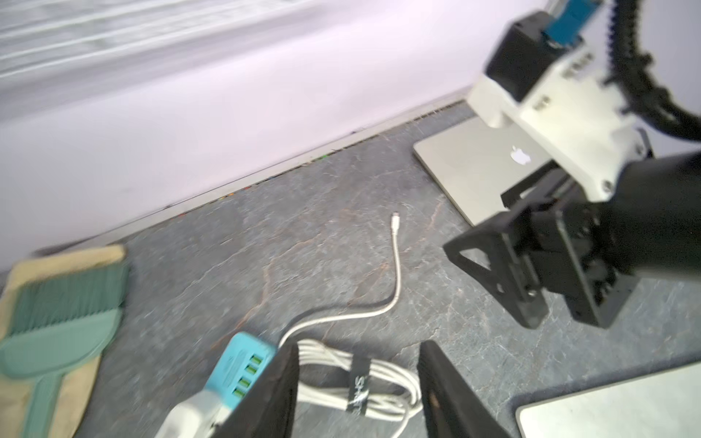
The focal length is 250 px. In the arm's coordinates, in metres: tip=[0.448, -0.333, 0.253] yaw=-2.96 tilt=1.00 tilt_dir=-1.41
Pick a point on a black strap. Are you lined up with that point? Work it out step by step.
Black strap: at (356, 382)
Spot straight below the gripper: (346, 366)
Error right in the image ≈ 0.011 m
Error up in the image ≈ -0.014 m
Image right, in the arm's axes = (cos(yaw), sin(yaw)) = (cos(-2.96), sin(-2.96)) = (-0.984, -0.181)
Image up, in the arm's axes = (-sin(yaw), cos(yaw)) = (0.181, -0.984)
Move = error right × image right + error up × image up = 0.011 × (-0.984, -0.181) + (-0.014) × (0.181, -0.984) = (-0.013, 0.012) m
Target = tip + move = (0.448, -0.333) + (-0.013, 0.012) = (0.435, -0.321) m
Length of the move = √((-0.013)² + 0.012²) = 0.018 m
Lined up (within 0.02 m)? 0.018 < 0.02, so yes
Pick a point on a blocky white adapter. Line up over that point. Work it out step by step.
Blocky white adapter: at (190, 413)
Spot straight below the gripper: (346, 366)
Error right in the image ≈ -0.144 m
Error up in the image ≈ -0.036 m
Image right, in the arm's axes = (cos(yaw), sin(yaw)) = (cos(-2.96), sin(-2.96)) = (-0.984, -0.181)
Image up, in the arm's axes = (-sin(yaw), cos(yaw)) = (0.181, -0.984)
Move = error right × image right + error up × image up = -0.144 × (-0.984, -0.181) + (-0.036) × (0.181, -0.984) = (0.135, 0.061) m
Target = tip + move = (0.448, -0.333) + (0.135, 0.061) = (0.583, -0.272) m
Length of the move = √(0.135² + 0.061²) = 0.148 m
Lined up before moving (within 0.02 m)? 0.148 ≥ 0.02, so no
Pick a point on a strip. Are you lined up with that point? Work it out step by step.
Strip: at (236, 352)
Spot straight below the gripper: (346, 366)
Error right in the image ≈ -0.124 m
Error up in the image ≈ 0.014 m
Image right, in the arm's axes = (cos(yaw), sin(yaw)) = (cos(-2.96), sin(-2.96)) = (-0.984, -0.181)
Image up, in the arm's axes = (-sin(yaw), cos(yaw)) = (0.181, -0.984)
Move = error right × image right + error up × image up = -0.124 × (-0.984, -0.181) + 0.014 × (0.181, -0.984) = (0.125, 0.009) m
Target = tip + move = (0.448, -0.333) + (0.125, 0.009) = (0.573, -0.324) m
Length of the move = √(0.125² + 0.009²) = 0.125 m
Lined up (within 0.02 m)? 0.125 ≥ 0.02, so no
